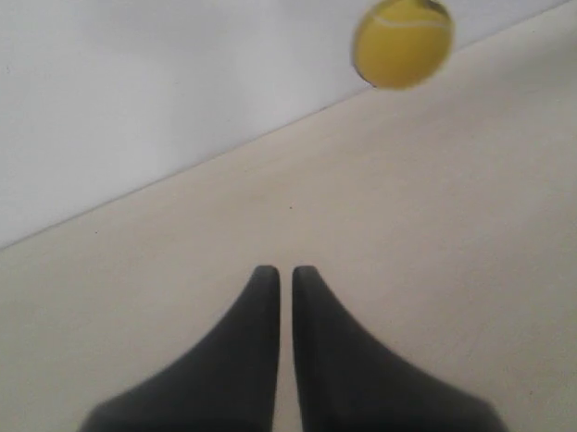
- depth to the spot at [342, 340]: 76 mm
- the spot at [144, 18] range from camera: 415 mm
- camera-to-spot at [308, 243] distance: 423 mm
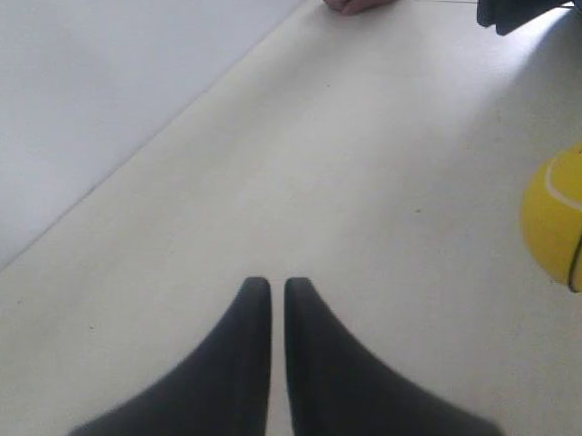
- depth to the spot at [54, 181]: 510 mm
- the spot at [100, 228] range from camera: 515 mm
- camera-to-spot at [331, 101] distance: 619 mm
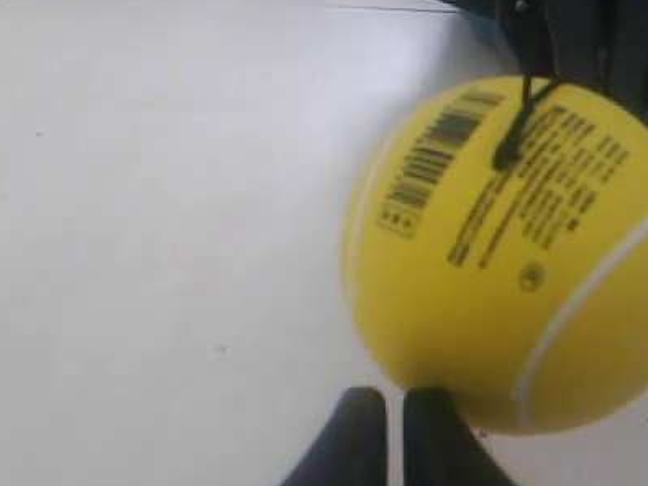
- depth to the spot at [94, 196]: 500 mm
- the spot at [99, 160] range from camera: 537 mm
- camera-to-spot at [112, 380] distance: 365 mm
